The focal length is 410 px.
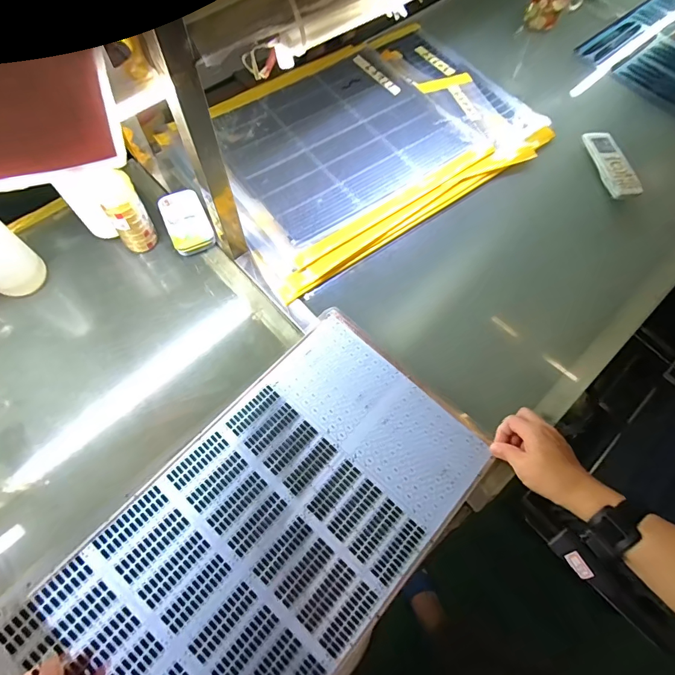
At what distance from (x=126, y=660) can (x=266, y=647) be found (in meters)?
0.132

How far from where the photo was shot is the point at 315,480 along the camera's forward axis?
50.1 centimetres

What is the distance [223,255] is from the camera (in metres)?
0.632

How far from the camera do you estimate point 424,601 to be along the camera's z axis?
3.399ft

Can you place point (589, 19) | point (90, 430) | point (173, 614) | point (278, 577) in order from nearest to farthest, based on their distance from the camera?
point (173, 614) < point (278, 577) < point (90, 430) < point (589, 19)

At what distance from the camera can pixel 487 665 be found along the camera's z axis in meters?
0.804

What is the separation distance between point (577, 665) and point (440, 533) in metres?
0.528

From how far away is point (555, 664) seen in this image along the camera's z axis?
2.456 feet

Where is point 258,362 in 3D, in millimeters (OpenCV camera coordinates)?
(-111, 35, 570)

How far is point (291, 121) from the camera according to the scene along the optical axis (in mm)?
733

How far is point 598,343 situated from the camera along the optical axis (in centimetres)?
63.2

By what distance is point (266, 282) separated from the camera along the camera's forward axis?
0.617m

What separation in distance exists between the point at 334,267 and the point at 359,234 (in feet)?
0.236

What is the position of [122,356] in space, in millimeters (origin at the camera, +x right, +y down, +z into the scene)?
(-296, 26, 560)

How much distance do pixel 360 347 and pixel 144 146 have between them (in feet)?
1.659

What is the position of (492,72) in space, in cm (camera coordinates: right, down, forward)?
(42.8, -73.3, 112.5)

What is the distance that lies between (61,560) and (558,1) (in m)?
1.192

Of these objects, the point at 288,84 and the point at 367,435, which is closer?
the point at 367,435

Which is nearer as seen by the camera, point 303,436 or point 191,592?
point 191,592

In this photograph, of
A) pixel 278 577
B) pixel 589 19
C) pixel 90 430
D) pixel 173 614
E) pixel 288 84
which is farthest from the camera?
pixel 589 19

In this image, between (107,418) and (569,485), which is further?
(107,418)

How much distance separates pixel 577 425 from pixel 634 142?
71.7 centimetres

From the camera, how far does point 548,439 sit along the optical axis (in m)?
0.465
